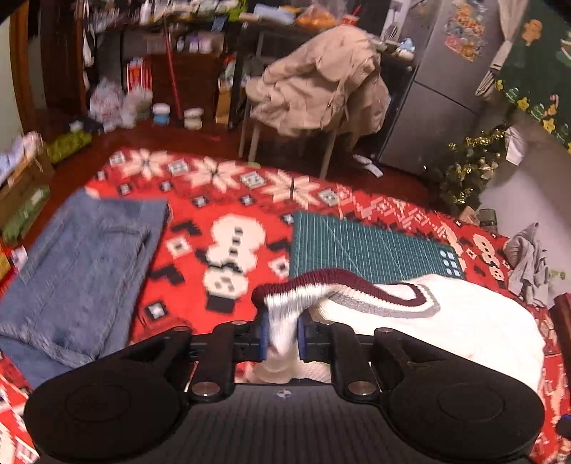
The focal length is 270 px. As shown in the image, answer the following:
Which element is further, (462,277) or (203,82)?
(203,82)

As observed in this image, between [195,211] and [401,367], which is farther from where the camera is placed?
[195,211]

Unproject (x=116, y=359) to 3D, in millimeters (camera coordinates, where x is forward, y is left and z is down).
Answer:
(63, 50, 33)

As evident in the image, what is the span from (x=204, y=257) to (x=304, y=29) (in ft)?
4.398

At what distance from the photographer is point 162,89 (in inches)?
52.49

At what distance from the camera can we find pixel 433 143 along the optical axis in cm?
131.8

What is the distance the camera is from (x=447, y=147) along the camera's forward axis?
1230mm

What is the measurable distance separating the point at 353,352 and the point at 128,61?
2214mm

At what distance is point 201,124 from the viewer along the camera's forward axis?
4.730 ft

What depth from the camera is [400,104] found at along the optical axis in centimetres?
119.4

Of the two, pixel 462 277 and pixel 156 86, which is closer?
pixel 462 277

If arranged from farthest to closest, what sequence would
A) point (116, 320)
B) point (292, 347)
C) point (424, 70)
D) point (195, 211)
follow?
point (424, 70)
point (195, 211)
point (116, 320)
point (292, 347)

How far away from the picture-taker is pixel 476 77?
0.953 meters

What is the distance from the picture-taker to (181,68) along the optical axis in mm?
1240

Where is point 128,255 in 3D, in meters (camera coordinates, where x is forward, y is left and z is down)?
(0.241, 0.162, 0.007)

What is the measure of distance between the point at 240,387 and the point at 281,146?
1509 mm

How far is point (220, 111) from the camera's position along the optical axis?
143.4 centimetres

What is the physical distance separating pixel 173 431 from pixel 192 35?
5.843 ft

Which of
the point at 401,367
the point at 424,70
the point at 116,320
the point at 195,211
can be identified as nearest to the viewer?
the point at 401,367

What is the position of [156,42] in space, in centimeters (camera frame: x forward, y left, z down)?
(111.4, 79.1, -126.3)

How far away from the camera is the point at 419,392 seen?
5.2cm

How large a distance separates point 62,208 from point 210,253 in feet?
0.709

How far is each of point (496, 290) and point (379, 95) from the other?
2.666 feet
